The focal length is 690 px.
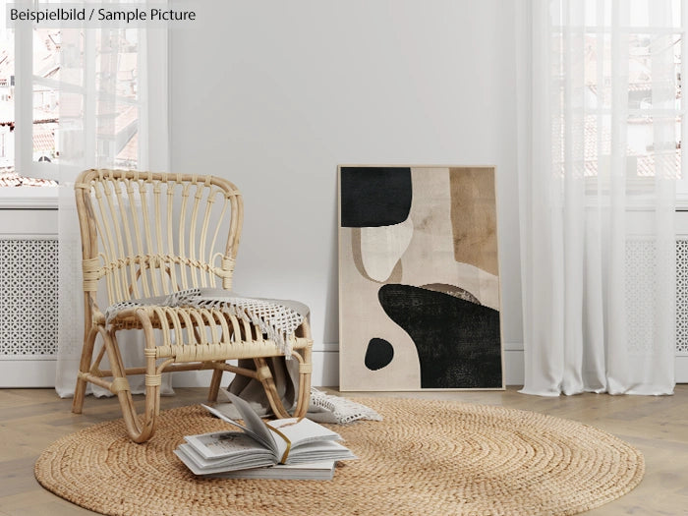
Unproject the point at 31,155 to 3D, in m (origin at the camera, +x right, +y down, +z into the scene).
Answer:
(-1.17, -0.38, 2.61)

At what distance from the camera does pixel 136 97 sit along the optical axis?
8.95 ft

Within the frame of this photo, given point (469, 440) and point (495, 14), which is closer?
point (469, 440)

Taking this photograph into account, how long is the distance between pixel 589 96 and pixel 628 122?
0.19 metres

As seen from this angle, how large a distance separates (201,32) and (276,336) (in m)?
1.51

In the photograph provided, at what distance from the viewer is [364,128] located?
2852 millimetres

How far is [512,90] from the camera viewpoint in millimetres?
2863

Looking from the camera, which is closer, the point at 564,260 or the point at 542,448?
the point at 542,448

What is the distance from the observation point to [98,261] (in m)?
2.23

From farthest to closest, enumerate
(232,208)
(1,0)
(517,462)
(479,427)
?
(1,0), (232,208), (479,427), (517,462)

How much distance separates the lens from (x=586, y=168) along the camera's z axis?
2.70 meters

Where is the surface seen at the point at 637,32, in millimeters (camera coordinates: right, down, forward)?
(1133, -869, 2676)

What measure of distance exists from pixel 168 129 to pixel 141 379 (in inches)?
38.9

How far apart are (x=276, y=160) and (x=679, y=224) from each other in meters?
1.67

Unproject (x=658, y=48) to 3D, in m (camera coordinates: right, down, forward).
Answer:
(1.20, -0.80, 2.64)

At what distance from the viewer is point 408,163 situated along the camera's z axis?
2.86 m

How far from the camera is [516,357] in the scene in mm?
2848

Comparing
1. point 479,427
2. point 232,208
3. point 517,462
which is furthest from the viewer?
point 232,208

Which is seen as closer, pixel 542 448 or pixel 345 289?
pixel 542 448

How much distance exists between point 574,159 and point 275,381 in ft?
4.61

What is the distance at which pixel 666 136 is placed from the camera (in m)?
2.63

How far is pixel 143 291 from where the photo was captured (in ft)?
7.82

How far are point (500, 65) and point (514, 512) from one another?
2.02 metres
